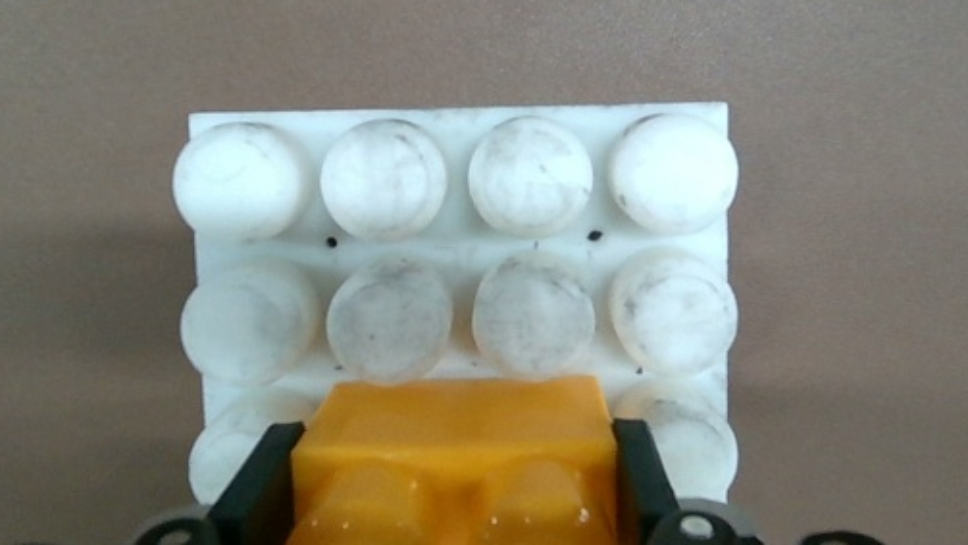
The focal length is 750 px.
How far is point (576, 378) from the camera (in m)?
0.159
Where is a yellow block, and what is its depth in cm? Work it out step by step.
Position in the image: (451, 490)
Edges: (297, 501), (614, 501)
Apparent span = 614 - 297 = 317 px
True span ~ 5.6 cm
Distance from the camera = focal length * true span / apparent span = 750 * 5.6 / 317 = 13.2 cm
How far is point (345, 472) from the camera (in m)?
0.127
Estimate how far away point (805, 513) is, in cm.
19.0
